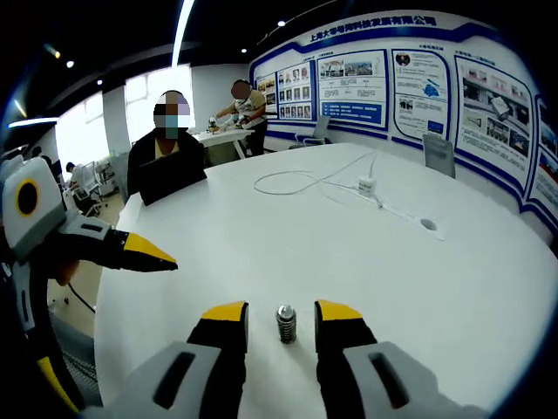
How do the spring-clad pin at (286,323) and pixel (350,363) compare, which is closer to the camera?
pixel (350,363)

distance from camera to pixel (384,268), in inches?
roughly 8.5 in

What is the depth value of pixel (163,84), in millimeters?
roughly 2813 mm

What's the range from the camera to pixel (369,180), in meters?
roughly 0.374 m

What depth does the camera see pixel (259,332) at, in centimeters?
roughly 15.8 cm

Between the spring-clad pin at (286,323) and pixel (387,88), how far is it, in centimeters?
roughly 235.5 cm

